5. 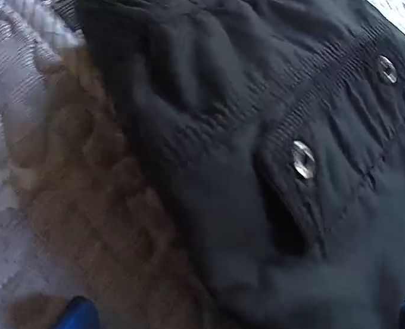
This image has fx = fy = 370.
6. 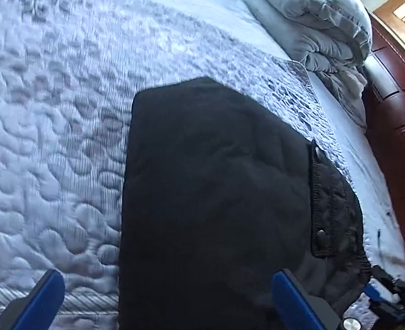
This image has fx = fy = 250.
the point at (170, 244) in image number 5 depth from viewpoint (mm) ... 142
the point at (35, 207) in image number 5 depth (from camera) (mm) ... 131
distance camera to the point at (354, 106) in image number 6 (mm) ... 1133
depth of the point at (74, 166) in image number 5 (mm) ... 145
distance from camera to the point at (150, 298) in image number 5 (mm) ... 128
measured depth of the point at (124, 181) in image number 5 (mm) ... 148
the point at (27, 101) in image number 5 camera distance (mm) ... 151
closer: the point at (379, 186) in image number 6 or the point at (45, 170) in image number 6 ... point at (45, 170) in image number 6
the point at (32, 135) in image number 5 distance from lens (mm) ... 144
